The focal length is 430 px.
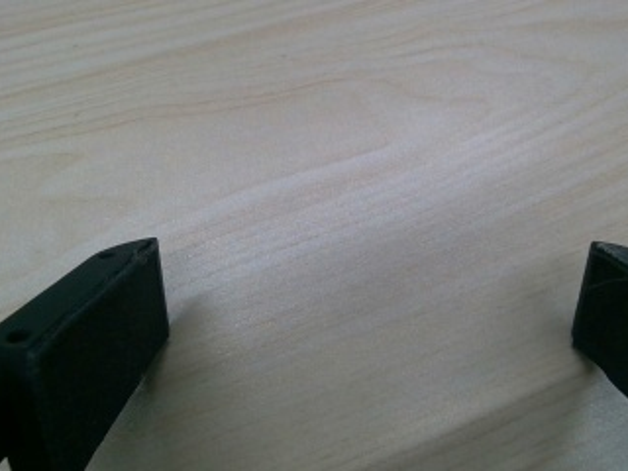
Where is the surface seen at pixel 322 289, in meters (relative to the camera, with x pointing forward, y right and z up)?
(0.100, 0.002, -0.013)

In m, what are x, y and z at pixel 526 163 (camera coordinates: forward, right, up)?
(0.113, 0.058, 0.019)

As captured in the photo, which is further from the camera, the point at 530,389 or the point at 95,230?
the point at 95,230

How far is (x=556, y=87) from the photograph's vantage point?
0.411 ft

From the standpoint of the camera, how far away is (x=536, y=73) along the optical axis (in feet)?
0.420

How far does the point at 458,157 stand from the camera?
11.5 cm

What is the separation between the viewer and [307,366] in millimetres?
92

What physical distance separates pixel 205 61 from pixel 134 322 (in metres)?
0.094

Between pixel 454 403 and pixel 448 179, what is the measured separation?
0.056m

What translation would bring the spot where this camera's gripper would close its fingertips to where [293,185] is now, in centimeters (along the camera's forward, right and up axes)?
(0.0, -2.0, 2.1)

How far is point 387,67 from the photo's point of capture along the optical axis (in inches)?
5.19

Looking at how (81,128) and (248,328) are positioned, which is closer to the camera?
(248,328)

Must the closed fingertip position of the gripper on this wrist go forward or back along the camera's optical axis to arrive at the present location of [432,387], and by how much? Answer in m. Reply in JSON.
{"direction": "back", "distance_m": 0.024}

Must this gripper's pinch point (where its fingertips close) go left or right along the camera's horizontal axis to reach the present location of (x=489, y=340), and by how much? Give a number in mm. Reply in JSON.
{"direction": "right", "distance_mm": 24}

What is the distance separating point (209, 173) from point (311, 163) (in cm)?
2.8

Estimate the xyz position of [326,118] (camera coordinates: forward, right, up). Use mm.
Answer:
(124, 4, 34)

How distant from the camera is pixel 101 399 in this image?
0.221 feet

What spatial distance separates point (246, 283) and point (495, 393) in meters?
0.060

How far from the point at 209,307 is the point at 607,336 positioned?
8.1 centimetres

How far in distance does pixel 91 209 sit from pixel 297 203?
54mm

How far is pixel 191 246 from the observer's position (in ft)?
0.351

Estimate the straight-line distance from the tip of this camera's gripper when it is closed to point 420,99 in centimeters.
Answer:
5.3

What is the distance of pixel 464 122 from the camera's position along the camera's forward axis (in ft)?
0.396

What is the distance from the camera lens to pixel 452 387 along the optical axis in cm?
8.8
